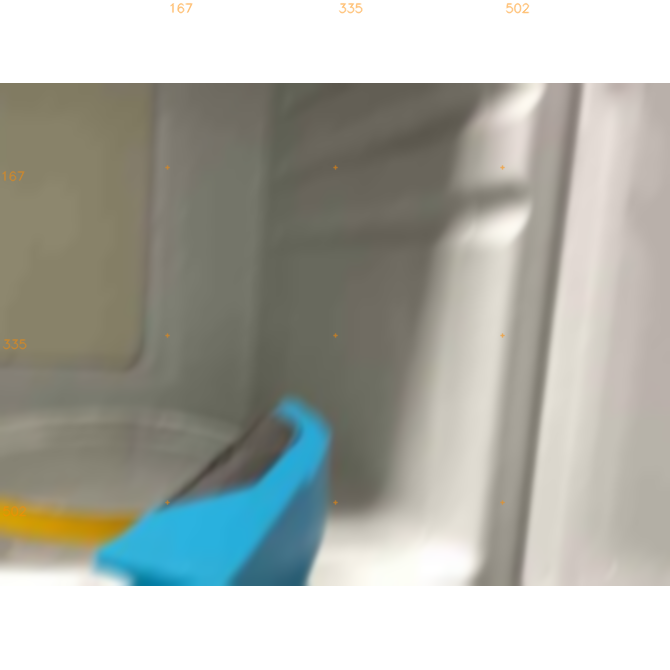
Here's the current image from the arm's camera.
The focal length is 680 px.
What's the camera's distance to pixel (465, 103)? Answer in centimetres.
Depth: 27.5 cm.
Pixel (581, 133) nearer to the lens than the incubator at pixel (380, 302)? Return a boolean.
true
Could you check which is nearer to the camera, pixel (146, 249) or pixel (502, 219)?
It looks like pixel (502, 219) is nearer.
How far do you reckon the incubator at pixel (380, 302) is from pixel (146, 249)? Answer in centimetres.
Roughly 18.9 cm in a straight line.
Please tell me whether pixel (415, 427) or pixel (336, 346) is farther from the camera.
Pixel (336, 346) is the farther one.
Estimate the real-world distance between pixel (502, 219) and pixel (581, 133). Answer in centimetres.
They're about 5.0 cm apart.
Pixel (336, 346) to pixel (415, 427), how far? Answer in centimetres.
I'd say 9.2 cm.
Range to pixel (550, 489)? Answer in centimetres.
21.2 cm or so.
